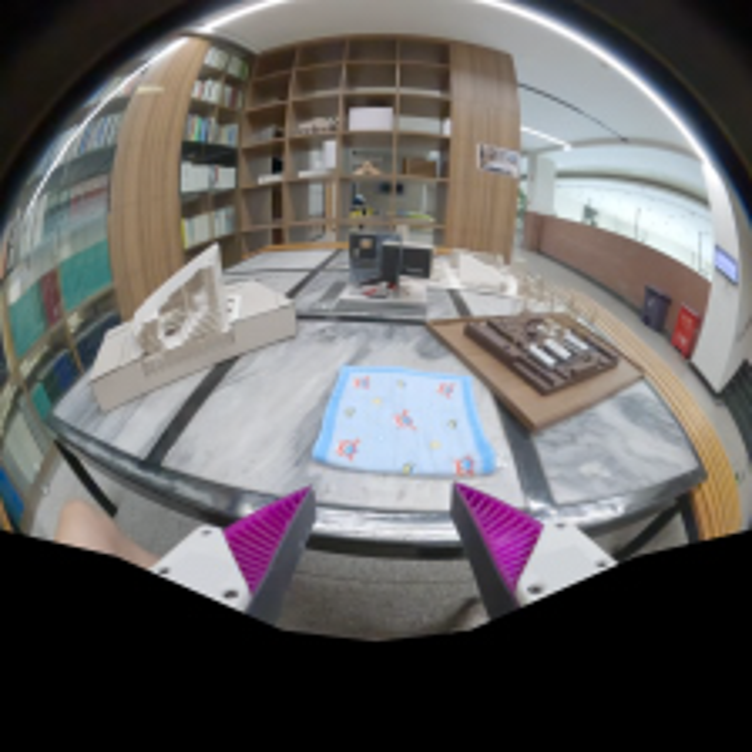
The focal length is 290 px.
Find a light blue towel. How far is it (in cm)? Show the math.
Position in the image: (411, 421)
Edges: (323, 421), (478, 421)
Apparent size = 478 - 323 = 155 px
Real size ≈ 25.3 cm
Distance = focal length · real size / apparent size = 290 · 25.3 / 155 = 47.3 cm
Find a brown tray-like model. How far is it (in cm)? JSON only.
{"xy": [548, 357], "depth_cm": 58.0}
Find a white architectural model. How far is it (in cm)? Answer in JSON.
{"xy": [186, 330], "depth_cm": 54.7}
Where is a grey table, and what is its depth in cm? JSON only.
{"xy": [253, 421], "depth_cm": 45.7}
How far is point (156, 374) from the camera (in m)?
0.502
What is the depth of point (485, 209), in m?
2.417
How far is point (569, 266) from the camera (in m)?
5.145
